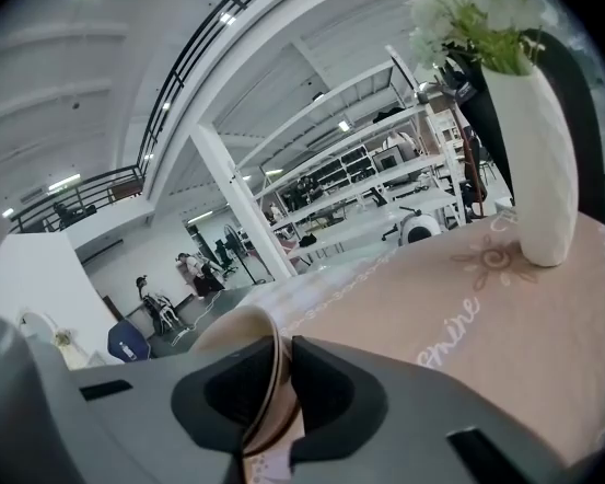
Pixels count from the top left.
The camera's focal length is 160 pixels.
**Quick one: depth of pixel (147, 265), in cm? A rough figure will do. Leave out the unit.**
326

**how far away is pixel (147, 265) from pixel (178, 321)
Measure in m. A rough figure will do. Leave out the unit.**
1.93

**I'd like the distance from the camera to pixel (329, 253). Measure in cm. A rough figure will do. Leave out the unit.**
315

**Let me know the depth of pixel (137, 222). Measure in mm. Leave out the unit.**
2927

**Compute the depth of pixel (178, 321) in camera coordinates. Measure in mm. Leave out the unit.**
2704

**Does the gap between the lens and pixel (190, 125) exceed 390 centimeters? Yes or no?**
No

